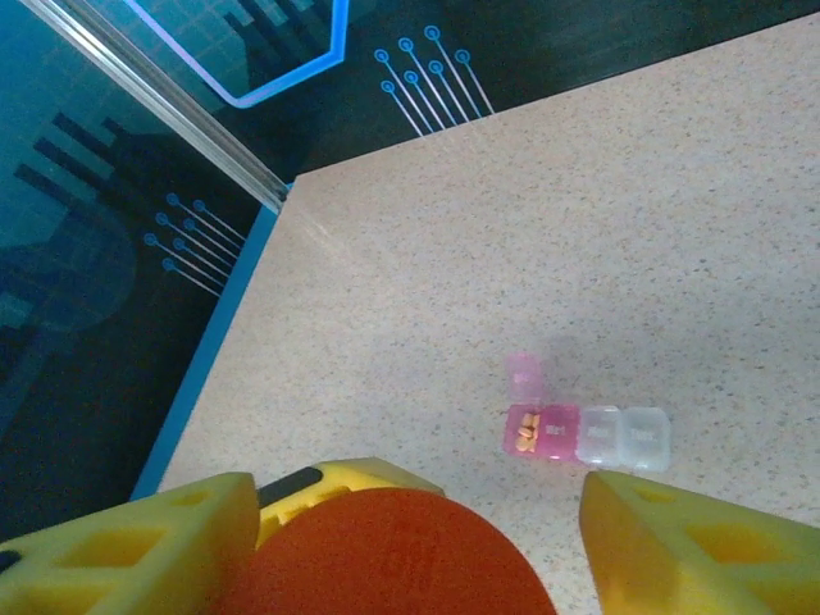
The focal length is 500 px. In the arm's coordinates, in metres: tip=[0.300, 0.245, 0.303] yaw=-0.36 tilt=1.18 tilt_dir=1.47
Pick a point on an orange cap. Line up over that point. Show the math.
Orange cap: pixel (397, 551)
Spot straight below the gripper: (419, 498)
Error right in the picture ≈ 0.007 m (measured parallel to the ground, though from here the point appears left of the landing spot)
Error up in the picture ≈ -0.012 m
Picture right, in the arm's axes = (cos(yaw), sin(yaw)) = (cos(-0.36), sin(-0.36)) = (0.936, -0.352)
Picture up, in the arm's axes = (-sin(yaw), cos(yaw)) = (0.352, 0.936)
Move = error right * picture right + error up * picture up = 0.007 * (0.936, -0.352) + (-0.012) * (0.352, 0.936) = (0.002, -0.014) m
Target = tip + move = (0.300, 0.245) + (0.002, -0.014) = (0.302, 0.231) m
Length of the move = sqrt(0.002^2 + (-0.014)^2) = 0.014 m
Lined up before the move (within 0.02 m)? 0.014 < 0.02, so yes
